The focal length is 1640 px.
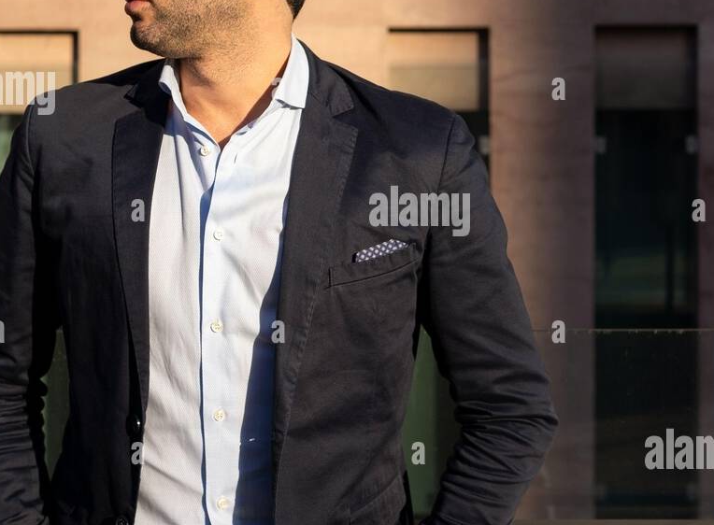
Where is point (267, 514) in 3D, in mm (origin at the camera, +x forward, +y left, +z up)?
(2750, 149, -420)

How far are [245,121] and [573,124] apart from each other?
893cm

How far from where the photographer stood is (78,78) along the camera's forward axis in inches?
472

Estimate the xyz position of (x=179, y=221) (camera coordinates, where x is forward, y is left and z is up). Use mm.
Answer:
(2820, 302, 69)

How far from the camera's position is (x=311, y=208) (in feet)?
9.18

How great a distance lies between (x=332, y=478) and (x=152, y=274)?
0.46m

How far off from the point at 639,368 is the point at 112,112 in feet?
11.5

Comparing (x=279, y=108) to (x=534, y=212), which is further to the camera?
(x=534, y=212)

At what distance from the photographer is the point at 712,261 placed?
38.0 feet

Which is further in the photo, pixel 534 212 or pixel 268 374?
pixel 534 212

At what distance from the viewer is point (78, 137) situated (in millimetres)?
2893

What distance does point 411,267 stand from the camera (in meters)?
2.85

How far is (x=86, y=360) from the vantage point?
9.26 ft

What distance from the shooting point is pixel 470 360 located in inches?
115

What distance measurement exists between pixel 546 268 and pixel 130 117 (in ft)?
29.3

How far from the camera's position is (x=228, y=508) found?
2.73 m

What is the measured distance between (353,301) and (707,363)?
11.4 feet

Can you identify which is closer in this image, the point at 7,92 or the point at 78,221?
the point at 78,221

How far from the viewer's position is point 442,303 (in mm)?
2905

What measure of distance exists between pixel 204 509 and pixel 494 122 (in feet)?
30.0

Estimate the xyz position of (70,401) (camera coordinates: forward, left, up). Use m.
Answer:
(2.87, 0.50, -0.24)
